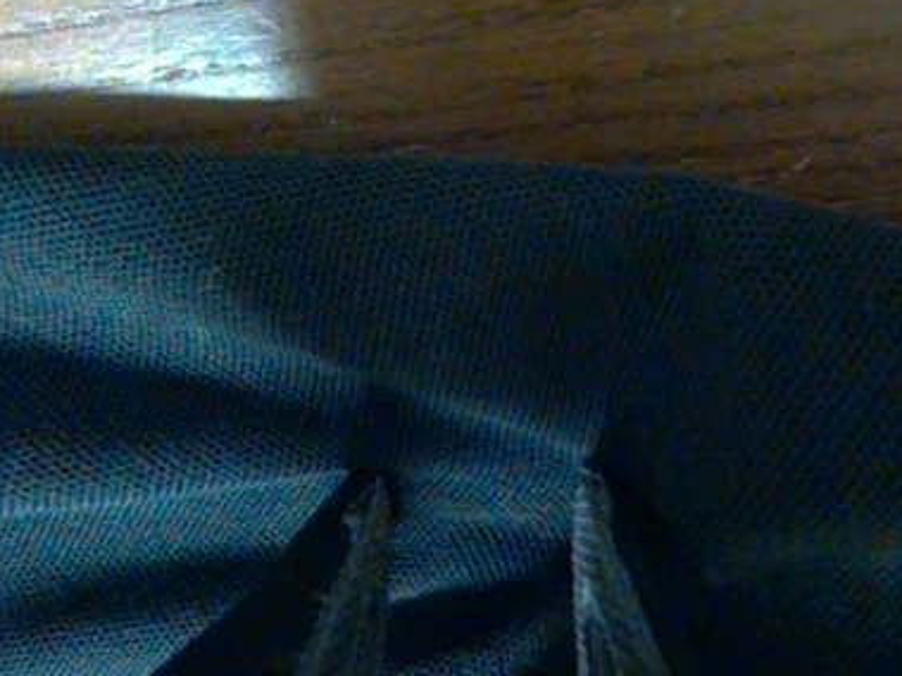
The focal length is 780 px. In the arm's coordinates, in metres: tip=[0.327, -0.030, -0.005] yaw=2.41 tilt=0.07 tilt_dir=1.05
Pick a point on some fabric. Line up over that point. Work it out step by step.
Fabric: pixel (86, 353)
Spot straight below the gripper: (481, 527)
Offset right in the image ~ -0.043 m
Offset up in the image ~ 0.024 m
Image right, in the arm's axes = (cos(yaw), sin(yaw)) = (cos(2.41), sin(2.41)) = (-0.744, 0.668)
Image up, in the arm's axes = (-sin(yaw), cos(yaw)) = (-0.668, -0.744)
Move = offset right * image right + offset up * image up = -0.043 * (-0.744, 0.668) + 0.024 * (-0.668, -0.744) = (0.016, -0.047) m
New position = tip + move = (0.327, -0.030) + (0.016, -0.047) = (0.343, -0.077) m
Distance to move = sqrt(0.016**2 + (-0.047)**2) = 0.050 m
Lined up before the move (within 0.02 m)? 0.050 >= 0.02, so no
